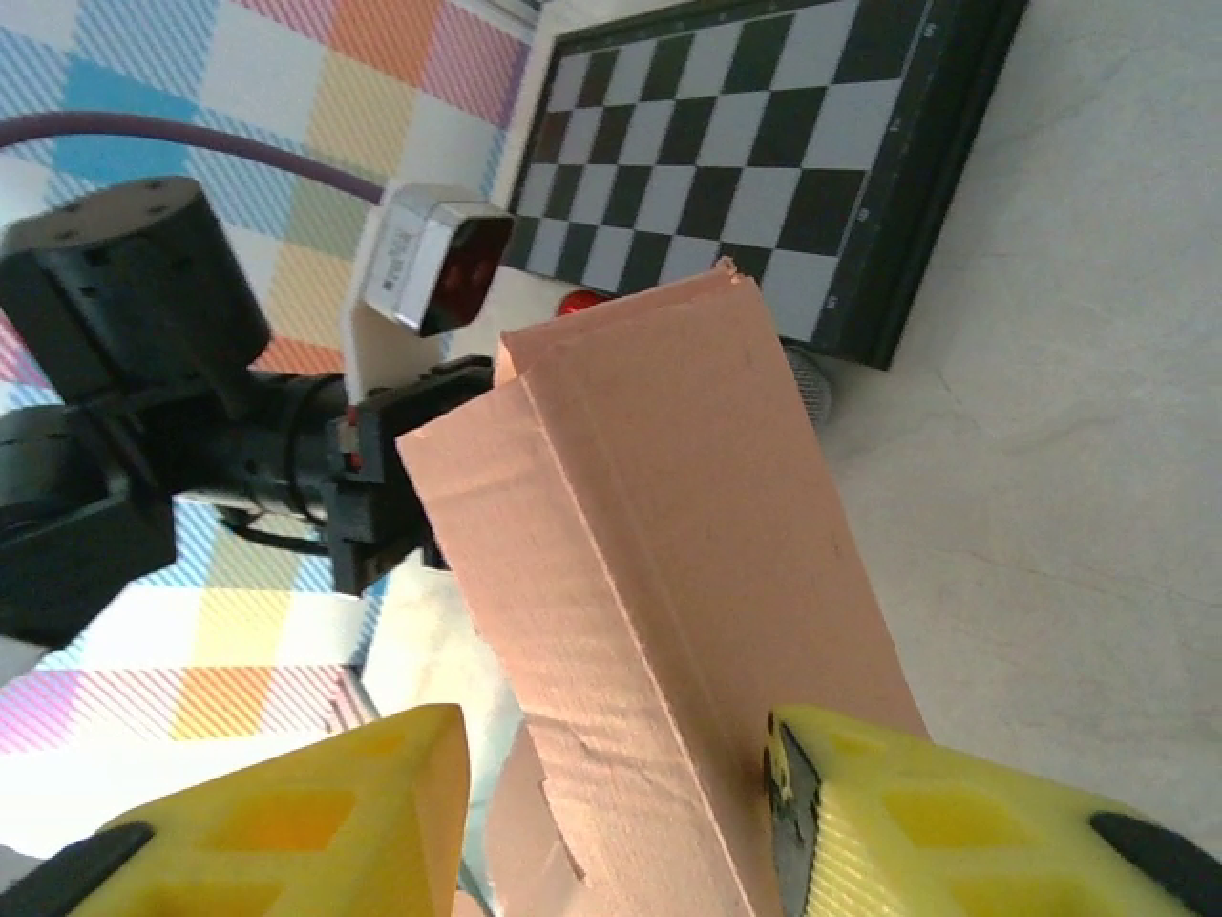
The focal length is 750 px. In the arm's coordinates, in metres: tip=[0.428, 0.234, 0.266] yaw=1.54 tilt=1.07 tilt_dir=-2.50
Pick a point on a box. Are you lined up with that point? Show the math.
Box: pixel (634, 505)
Spot straight below the gripper: (647, 742)
Error right in the image ≈ 0.008 m
Error up in the image ≈ 0.028 m
Image right, in the arm's axes = (cos(yaw), sin(yaw)) = (cos(1.54), sin(1.54)) = (0.031, 1.000)
Image up, in the arm's axes = (-sin(yaw), cos(yaw)) = (-1.000, 0.031)
Move = error right × image right + error up × image up = 0.008 × (0.031, 1.000) + 0.028 × (-1.000, 0.031) = (-0.028, 0.009) m
Goal = tip + move = (0.428, 0.234) + (-0.028, 0.009) = (0.400, 0.243) m
Length of the move = √((-0.028)² + 0.009²) = 0.029 m
Lined up (within 0.02 m)? 0.029 ≥ 0.02, so no
